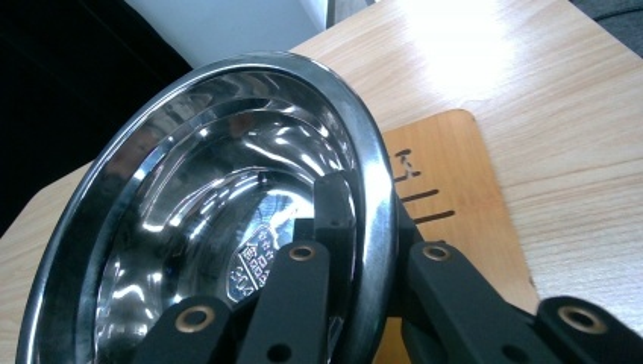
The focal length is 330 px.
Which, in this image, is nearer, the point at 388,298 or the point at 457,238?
the point at 388,298

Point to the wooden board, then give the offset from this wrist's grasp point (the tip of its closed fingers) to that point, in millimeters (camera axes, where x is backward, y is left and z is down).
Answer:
[455,197], offset (-53, -59, 2)

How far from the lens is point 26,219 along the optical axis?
54.9cm

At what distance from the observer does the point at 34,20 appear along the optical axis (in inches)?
43.96

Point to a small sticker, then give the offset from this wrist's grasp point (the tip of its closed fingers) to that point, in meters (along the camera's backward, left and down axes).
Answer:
(257, 267), offset (-0.053, 0.041, 0.037)

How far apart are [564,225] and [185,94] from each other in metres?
0.187

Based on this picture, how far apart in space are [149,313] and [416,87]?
219 mm

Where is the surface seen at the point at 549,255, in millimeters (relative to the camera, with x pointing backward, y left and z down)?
(-133, -93, 30)

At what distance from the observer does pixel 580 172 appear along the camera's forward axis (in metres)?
0.147

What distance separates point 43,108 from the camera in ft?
3.933

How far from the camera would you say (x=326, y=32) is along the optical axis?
1.225 ft

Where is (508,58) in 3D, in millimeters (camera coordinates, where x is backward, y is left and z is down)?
(-208, -120, -79)

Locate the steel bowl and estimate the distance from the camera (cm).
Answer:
(188, 228), 18.8 cm

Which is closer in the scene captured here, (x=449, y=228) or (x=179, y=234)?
(x=449, y=228)

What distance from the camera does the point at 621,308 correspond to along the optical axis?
0.113 metres

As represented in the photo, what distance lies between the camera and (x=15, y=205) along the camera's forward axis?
3.888 feet

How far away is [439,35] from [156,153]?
225mm

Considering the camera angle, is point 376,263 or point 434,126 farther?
point 434,126

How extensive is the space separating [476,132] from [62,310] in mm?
229

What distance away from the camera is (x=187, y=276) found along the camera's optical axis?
0.179 metres
